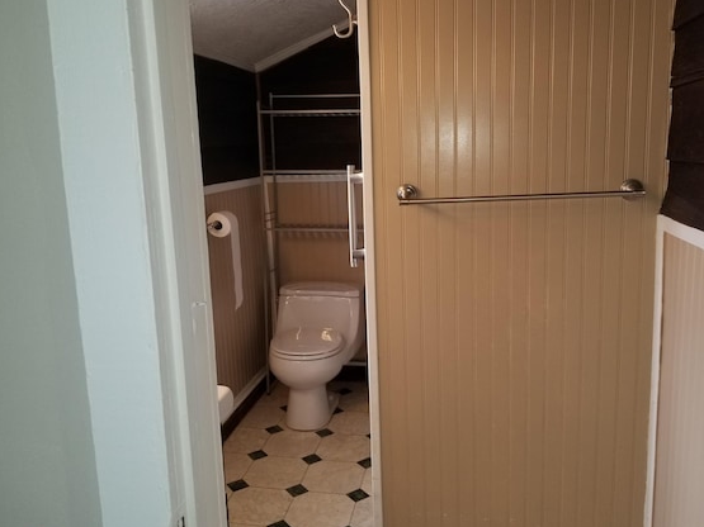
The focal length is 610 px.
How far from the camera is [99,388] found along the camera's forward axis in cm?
73

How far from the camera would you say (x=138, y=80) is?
640mm

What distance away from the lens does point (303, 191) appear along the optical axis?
370 centimetres

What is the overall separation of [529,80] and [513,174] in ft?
0.90

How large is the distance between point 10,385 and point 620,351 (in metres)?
1.65

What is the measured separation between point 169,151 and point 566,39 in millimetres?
1424

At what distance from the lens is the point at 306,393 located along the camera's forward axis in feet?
10.6

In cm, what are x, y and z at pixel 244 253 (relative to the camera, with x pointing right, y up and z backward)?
(-60, 5, -344)

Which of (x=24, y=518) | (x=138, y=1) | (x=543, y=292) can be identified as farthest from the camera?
(x=543, y=292)

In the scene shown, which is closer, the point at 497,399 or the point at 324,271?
the point at 497,399

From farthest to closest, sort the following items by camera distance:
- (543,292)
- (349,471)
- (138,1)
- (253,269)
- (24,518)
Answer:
(253,269) > (349,471) > (543,292) > (24,518) > (138,1)

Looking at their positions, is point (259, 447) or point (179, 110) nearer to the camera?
point (179, 110)

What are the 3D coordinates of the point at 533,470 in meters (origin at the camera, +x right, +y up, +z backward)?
(0.59, -0.68, -1.98)

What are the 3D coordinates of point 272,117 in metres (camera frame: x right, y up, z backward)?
(-0.47, 0.86, -3.60)

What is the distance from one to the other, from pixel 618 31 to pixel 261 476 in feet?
7.44

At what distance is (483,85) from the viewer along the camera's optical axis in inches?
70.9

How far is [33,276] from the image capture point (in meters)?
0.73

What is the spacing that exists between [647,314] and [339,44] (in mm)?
2367

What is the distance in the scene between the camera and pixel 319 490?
8.73 ft

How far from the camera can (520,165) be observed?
182 cm

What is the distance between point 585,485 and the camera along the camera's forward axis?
1.95 m

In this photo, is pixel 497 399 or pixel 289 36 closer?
pixel 497 399

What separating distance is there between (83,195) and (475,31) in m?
1.41
